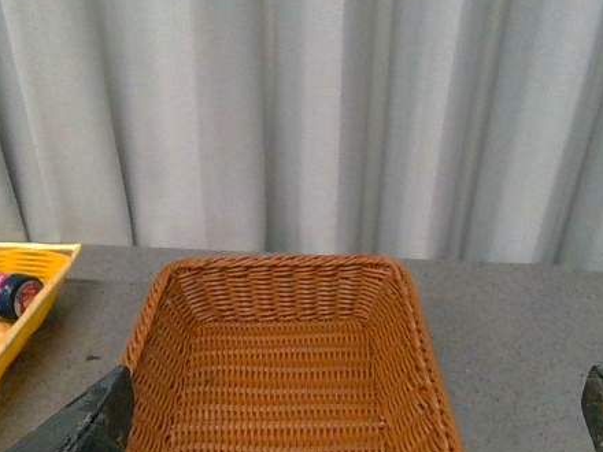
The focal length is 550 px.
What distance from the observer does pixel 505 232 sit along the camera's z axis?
2.270 ft

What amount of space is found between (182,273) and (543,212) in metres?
0.433

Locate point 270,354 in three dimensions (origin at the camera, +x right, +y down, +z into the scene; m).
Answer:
(-0.029, 0.120, 0.506)

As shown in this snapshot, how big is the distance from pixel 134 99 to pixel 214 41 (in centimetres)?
12.1

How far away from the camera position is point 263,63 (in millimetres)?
614

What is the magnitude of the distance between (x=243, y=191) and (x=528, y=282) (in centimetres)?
35.8

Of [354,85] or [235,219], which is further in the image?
[235,219]

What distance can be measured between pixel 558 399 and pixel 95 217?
555 millimetres

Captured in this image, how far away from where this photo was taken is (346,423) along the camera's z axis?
0.429 metres

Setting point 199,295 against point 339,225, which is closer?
point 199,295

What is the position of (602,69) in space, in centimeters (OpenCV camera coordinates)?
(32.9, -17.1, 60.2)

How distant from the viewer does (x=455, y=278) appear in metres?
0.653

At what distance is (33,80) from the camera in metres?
0.587

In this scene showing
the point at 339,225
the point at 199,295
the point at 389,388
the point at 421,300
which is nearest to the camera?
the point at 389,388

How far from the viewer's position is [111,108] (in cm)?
64.0

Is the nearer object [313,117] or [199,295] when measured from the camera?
[199,295]

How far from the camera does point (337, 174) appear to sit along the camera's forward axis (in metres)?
0.647

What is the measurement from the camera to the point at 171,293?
0.515 metres

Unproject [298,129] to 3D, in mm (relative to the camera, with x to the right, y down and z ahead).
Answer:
(-4, -111, 640)

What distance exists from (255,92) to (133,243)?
262mm

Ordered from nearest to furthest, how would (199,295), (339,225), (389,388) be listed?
(389,388) < (199,295) < (339,225)

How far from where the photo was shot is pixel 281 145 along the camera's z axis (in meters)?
0.656

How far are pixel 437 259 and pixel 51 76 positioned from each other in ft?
1.631
